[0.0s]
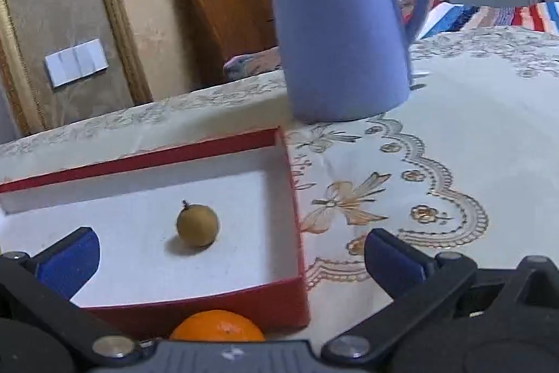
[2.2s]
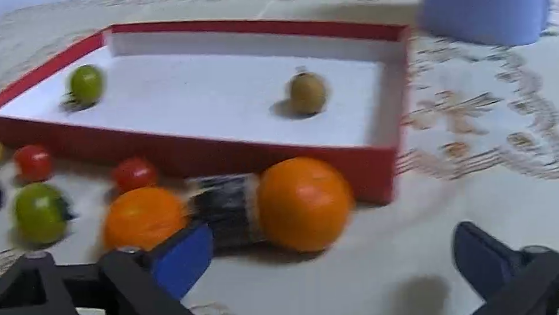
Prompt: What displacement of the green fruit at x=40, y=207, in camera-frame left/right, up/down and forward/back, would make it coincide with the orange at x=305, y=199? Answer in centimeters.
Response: right: 13.7 / up: 1.1 / back: 0.2

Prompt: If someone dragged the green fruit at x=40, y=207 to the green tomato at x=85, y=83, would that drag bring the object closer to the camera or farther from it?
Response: farther

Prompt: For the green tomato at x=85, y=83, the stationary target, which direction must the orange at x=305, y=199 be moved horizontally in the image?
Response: left

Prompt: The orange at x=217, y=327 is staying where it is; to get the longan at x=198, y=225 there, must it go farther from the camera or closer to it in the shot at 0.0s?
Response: closer

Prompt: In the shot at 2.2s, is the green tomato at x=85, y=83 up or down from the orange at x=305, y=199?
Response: up

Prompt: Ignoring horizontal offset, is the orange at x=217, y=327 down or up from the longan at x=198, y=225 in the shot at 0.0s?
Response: down

